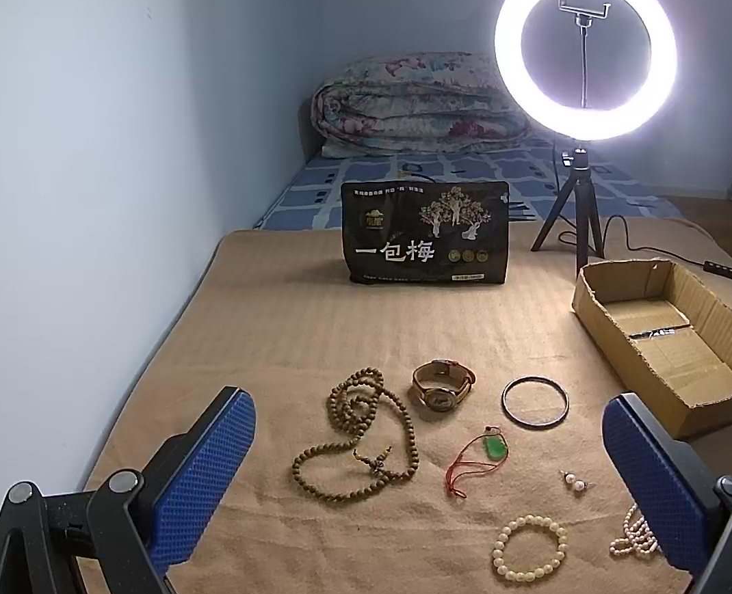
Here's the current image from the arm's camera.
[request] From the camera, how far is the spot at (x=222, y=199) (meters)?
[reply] I'd estimate 0.766 m.
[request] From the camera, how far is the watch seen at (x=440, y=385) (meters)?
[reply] I'd estimate 0.440 m.
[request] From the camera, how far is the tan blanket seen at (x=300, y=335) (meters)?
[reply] I'd estimate 0.534 m.
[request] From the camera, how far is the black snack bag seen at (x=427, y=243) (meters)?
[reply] I'd estimate 0.591 m.
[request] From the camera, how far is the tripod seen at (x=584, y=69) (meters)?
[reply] I'd estimate 0.457 m.
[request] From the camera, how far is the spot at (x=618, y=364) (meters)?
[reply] I'd estimate 0.393 m.
